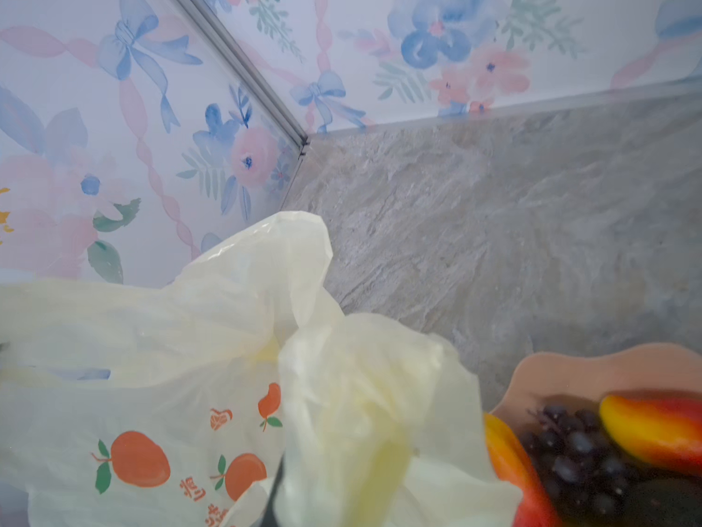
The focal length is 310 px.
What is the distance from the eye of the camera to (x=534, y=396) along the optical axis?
0.340 meters

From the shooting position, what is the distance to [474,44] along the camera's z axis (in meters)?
0.489

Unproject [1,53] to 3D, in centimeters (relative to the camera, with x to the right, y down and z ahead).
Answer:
(-46.6, -26.4, 35.6)

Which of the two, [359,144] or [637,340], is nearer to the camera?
[637,340]

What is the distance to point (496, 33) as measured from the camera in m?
0.468

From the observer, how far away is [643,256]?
388mm

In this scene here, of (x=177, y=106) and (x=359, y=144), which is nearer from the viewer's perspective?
(x=177, y=106)

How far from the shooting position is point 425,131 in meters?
0.602

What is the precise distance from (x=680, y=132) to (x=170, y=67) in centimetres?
74.6

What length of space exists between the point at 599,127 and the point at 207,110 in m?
0.649

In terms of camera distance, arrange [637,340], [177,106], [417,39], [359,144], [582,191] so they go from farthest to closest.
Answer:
[359,144]
[177,106]
[417,39]
[582,191]
[637,340]

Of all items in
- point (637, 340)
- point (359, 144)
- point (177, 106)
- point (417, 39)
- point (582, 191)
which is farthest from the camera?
point (359, 144)

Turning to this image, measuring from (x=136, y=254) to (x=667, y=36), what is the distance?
0.797 m

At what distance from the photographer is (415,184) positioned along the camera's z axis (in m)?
0.566

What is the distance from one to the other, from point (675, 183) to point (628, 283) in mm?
120

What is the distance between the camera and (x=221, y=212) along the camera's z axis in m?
0.671

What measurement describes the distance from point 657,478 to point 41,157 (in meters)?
0.764

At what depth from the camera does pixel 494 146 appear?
0.525m

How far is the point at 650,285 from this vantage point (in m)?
0.375

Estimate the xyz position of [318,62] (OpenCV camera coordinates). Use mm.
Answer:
(-66, -362, 601)

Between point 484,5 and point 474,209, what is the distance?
248 mm

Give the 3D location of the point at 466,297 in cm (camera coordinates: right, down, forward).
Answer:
(15.2, 4.4, 45.2)

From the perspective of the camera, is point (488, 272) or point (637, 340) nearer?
point (637, 340)
